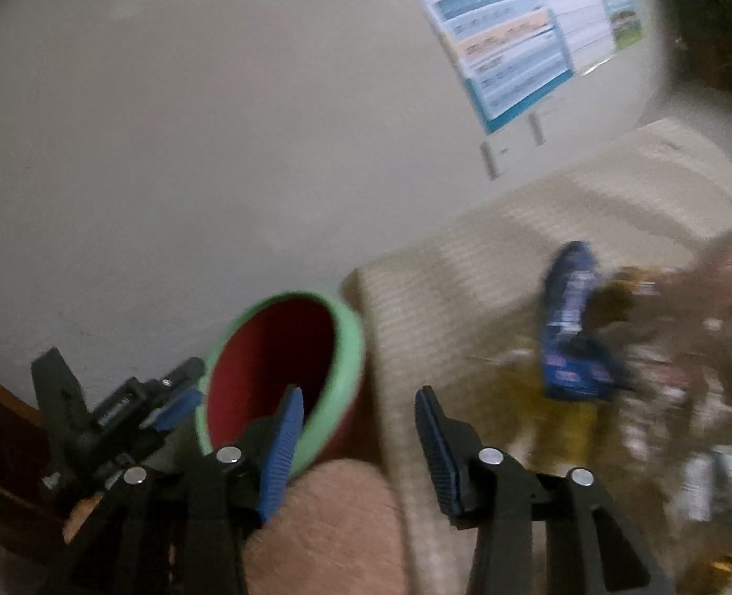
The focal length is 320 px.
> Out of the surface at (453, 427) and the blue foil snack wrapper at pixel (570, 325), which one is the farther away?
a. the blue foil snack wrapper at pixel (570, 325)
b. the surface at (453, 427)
a
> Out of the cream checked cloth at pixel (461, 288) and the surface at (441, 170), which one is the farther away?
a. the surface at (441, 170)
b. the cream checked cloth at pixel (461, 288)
a
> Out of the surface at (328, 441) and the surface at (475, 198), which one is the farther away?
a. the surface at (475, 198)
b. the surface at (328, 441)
a
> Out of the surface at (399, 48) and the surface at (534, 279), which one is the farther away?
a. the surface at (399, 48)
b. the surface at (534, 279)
a
